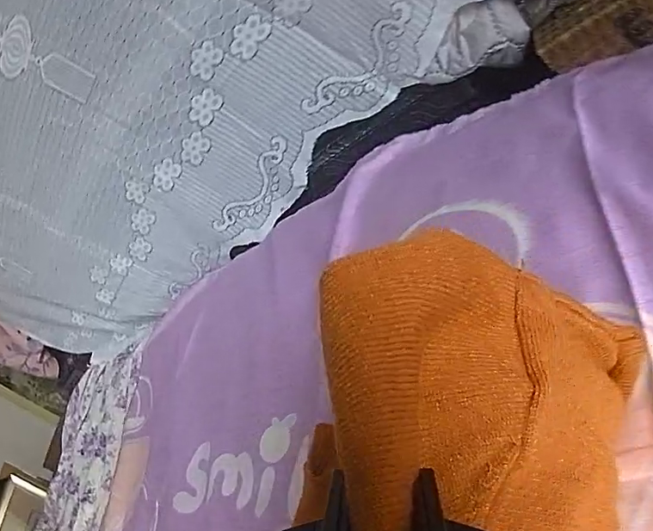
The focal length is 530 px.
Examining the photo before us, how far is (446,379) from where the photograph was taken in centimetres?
10.6

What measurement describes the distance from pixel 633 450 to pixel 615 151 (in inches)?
6.13

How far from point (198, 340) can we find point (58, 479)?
2.174 ft

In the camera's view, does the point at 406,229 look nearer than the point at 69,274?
Yes

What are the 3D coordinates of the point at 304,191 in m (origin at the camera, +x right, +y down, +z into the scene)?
(-0.027, -0.092, 0.652)

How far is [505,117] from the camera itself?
366 millimetres

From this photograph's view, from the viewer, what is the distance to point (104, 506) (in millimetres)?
665

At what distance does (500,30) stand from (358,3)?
130mm

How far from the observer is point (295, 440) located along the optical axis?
0.383 m

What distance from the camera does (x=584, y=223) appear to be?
251mm

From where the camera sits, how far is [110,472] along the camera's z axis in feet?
2.362

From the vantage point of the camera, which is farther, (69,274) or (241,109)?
(69,274)

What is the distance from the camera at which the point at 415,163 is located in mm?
443

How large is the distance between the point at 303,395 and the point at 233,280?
0.261m

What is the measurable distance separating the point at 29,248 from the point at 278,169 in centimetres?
49.9

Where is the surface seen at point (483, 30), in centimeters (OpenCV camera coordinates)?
(13.5, -21.9, 43.7)

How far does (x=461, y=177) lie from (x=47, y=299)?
2.804ft

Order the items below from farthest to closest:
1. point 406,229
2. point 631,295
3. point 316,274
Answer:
point 316,274
point 406,229
point 631,295

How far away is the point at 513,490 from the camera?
3.89 inches

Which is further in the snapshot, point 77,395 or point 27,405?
point 27,405

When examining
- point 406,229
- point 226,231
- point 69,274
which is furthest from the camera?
point 69,274

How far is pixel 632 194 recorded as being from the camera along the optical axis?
229 millimetres

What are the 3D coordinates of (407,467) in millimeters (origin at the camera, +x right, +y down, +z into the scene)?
(15, 38, 94)
